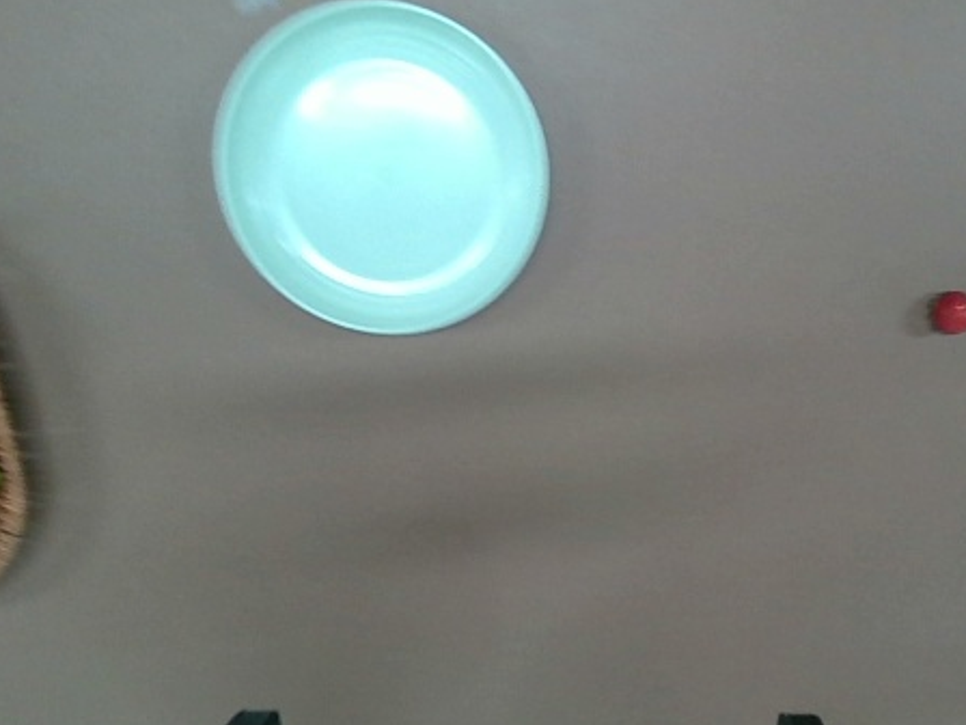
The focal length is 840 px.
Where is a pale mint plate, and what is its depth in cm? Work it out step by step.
Location: (384, 158)
Edge pixels: (214, 167), (546, 167)
Apparent span = 546 - 214 = 332 px
True span ≈ 19.9 cm
Depth = focal length × true span / apparent span = 840 × 19.9 / 332 = 50.3 cm
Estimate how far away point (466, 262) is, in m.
0.55
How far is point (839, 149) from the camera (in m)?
0.57
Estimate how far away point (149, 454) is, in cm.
56.1
